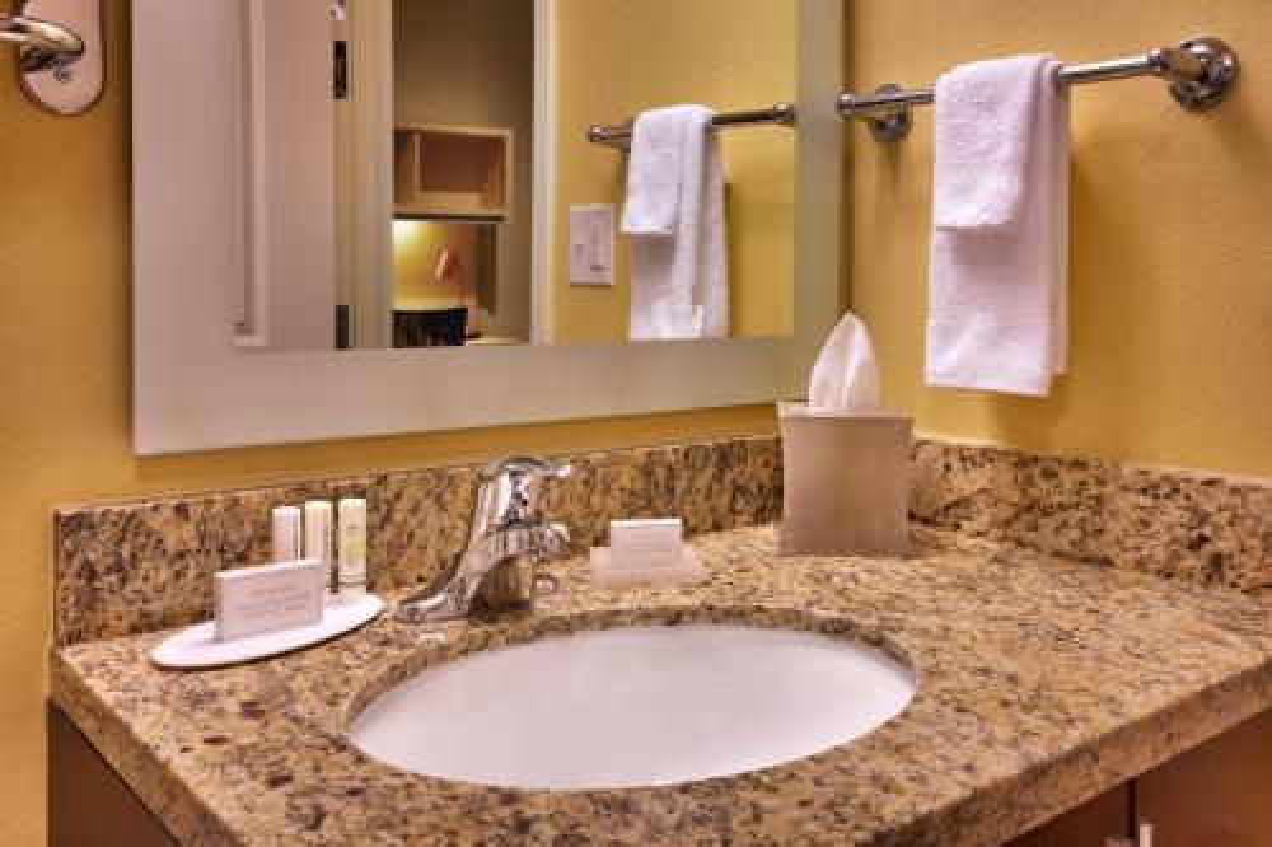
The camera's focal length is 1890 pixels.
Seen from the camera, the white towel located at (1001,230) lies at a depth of 1.74 m.
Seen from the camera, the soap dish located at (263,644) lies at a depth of 1.50 m.
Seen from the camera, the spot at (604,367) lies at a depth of 1.82 m.
